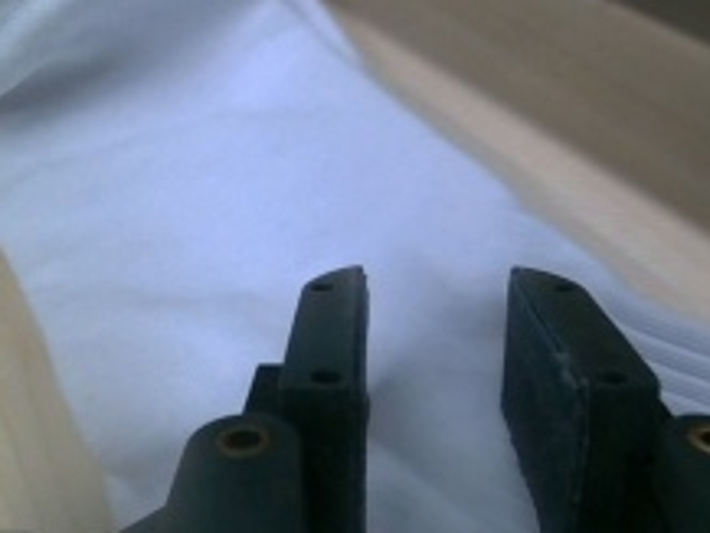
camera distance difference the surface at [606, 122] vs the surface at [538, 524] - 4.4 centimetres.
the surface at [83, 469] z-depth - 13.5 centimetres.
farther item, the surface at [214, 407] vs the surface at [322, 492] - The surface at [214, 407].
